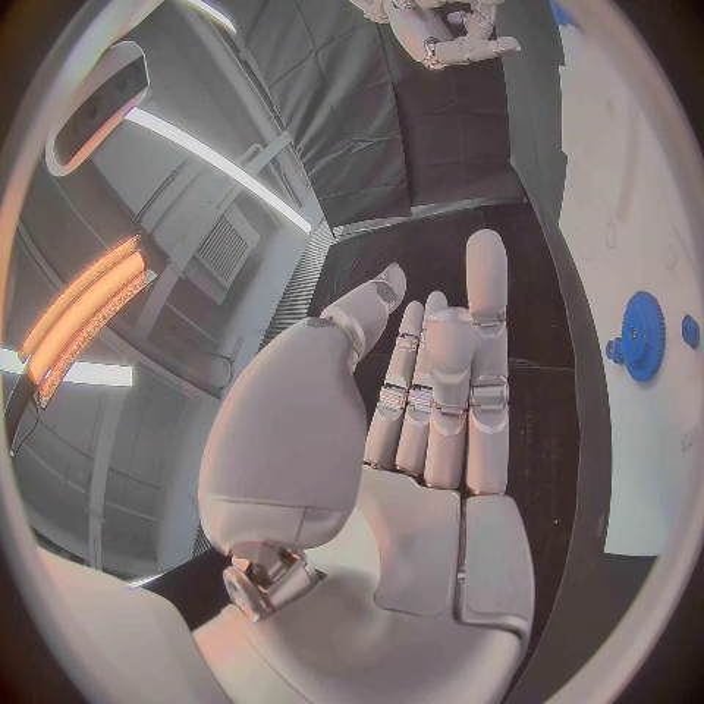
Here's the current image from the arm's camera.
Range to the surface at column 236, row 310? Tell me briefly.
Estimated at 1.62 m.

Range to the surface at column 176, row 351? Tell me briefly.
Estimated at 1.22 m.

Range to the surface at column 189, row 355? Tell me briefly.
Estimated at 1.31 m.

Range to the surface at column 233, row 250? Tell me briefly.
Estimated at 1.57 m.

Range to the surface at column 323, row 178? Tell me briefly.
Estimated at 1.00 m.

